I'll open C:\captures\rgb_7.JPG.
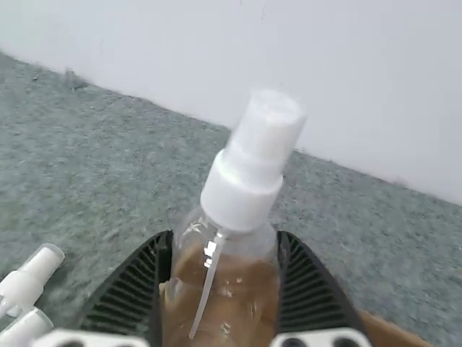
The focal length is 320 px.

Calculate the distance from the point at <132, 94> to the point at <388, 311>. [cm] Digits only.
38.9
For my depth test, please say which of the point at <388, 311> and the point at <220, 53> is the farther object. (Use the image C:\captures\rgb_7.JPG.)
point at <220, 53>
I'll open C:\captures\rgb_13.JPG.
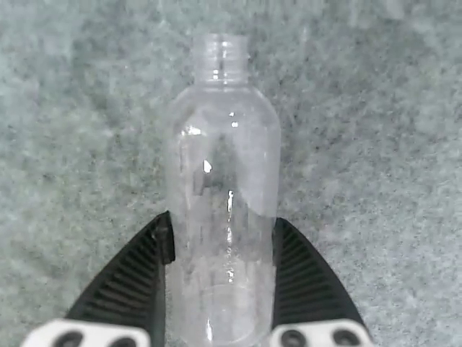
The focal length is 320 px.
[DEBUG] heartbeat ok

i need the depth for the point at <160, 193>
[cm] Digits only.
13.6
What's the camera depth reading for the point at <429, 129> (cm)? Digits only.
13.5
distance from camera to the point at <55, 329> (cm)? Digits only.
7.1
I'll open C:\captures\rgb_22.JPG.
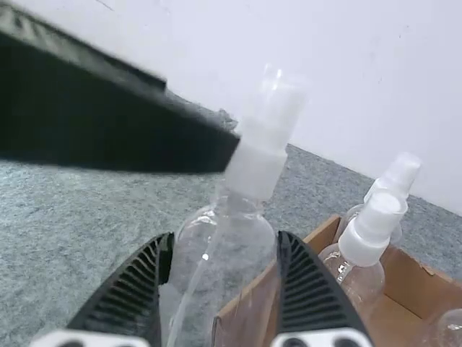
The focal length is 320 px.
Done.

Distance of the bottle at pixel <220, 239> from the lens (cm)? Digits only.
10.7
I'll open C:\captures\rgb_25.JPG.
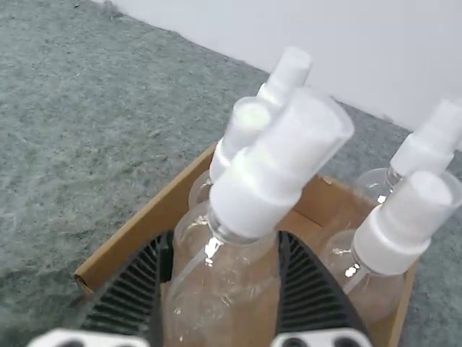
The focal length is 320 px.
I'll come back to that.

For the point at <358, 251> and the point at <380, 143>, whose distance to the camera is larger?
point at <380, 143>
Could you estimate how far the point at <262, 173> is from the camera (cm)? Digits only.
8.9
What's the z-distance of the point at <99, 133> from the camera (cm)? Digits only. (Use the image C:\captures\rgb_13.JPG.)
12.7
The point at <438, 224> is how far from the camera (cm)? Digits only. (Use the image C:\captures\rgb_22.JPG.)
42.2
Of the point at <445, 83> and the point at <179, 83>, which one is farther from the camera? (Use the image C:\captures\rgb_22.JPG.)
point at <179, 83>
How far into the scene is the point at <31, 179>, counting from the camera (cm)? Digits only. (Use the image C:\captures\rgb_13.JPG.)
13.1
